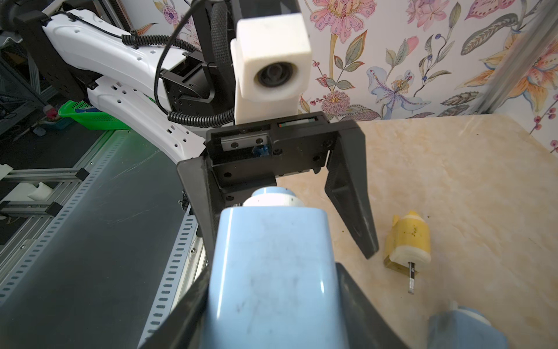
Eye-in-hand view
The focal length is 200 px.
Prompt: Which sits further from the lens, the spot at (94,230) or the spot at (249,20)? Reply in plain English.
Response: I think the spot at (94,230).

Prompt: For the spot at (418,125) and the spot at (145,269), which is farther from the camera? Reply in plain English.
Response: The spot at (418,125), by depth.

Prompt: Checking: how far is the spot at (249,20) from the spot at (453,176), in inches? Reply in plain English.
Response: 23.4 in

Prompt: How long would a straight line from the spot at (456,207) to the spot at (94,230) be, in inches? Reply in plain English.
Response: Best guess: 33.6 in.

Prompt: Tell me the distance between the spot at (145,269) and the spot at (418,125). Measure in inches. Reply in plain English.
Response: It comes to 31.6 in.

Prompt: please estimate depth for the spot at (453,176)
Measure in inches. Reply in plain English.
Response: The camera is 18.4 in from the spot at (453,176).

